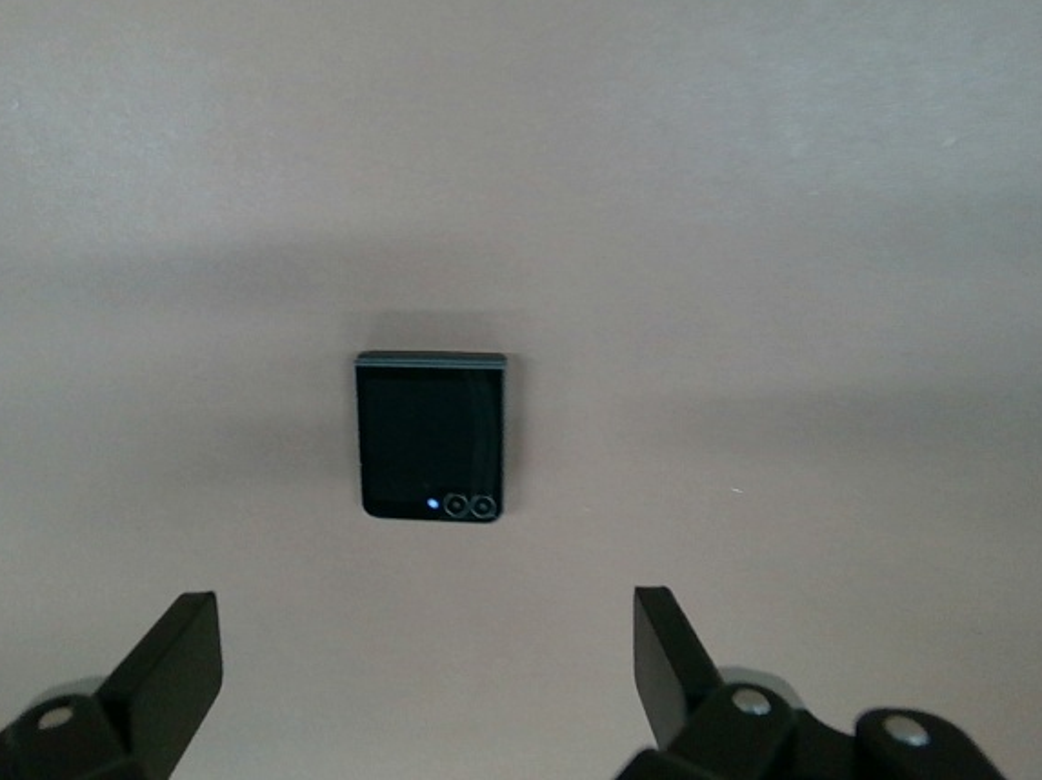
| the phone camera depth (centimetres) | 33.5 |
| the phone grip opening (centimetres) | 6.9 |
